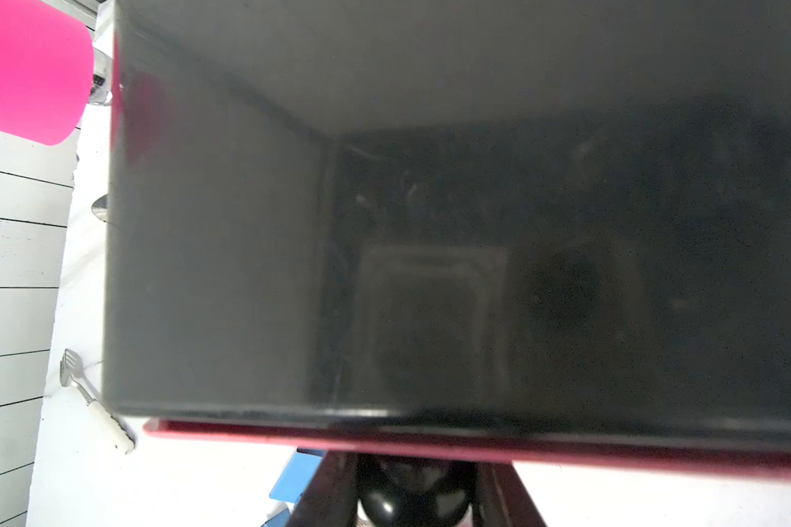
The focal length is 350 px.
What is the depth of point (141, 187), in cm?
9.1
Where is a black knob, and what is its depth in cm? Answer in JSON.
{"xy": [413, 492], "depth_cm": 7.4}
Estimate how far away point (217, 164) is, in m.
0.081
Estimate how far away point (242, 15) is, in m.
0.082
